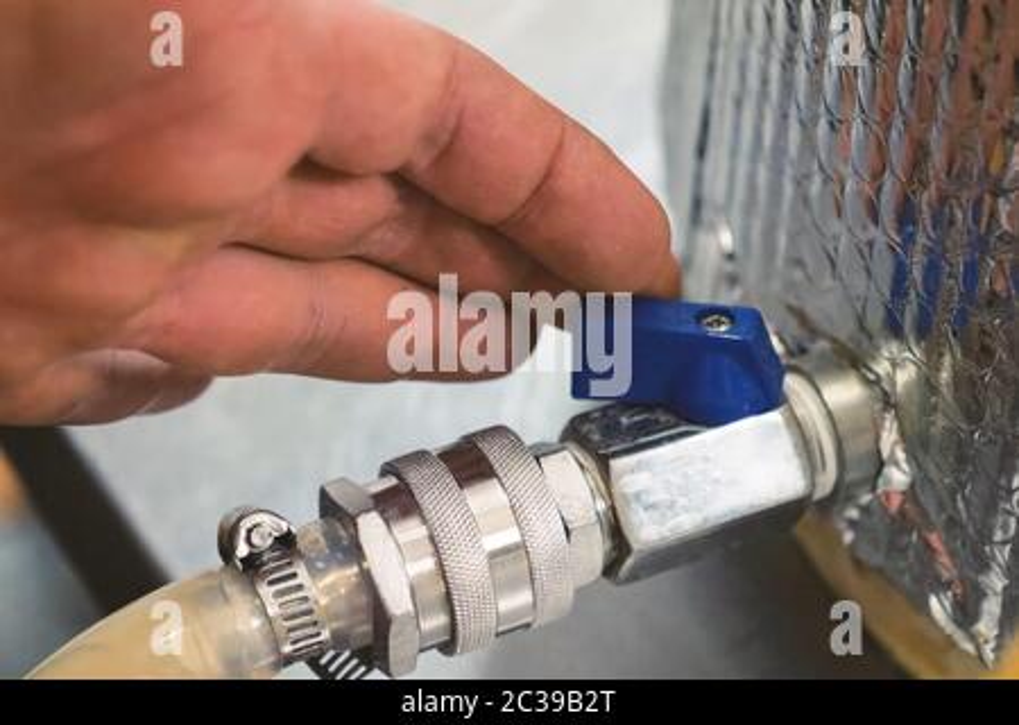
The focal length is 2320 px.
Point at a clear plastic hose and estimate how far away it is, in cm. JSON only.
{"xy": [175, 635], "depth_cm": 33.4}
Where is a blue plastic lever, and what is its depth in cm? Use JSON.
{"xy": [689, 361], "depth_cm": 36.4}
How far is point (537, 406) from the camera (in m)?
0.453
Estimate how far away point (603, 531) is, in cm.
35.9
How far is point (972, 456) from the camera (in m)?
0.353
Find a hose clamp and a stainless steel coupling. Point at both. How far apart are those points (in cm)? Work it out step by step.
Hose clamp: at (277, 578), depth ≈ 34.0 cm
Stainless steel coupling: at (472, 542), depth ≈ 34.4 cm
Difference across the image ≈ 2.9 cm
Depth difference = 34.4 - 34.0 = 0.4 cm
Straight-line distance = √(difference across the image² + depth difference²) = √(2.9² + 0.4²) = 2.9 cm
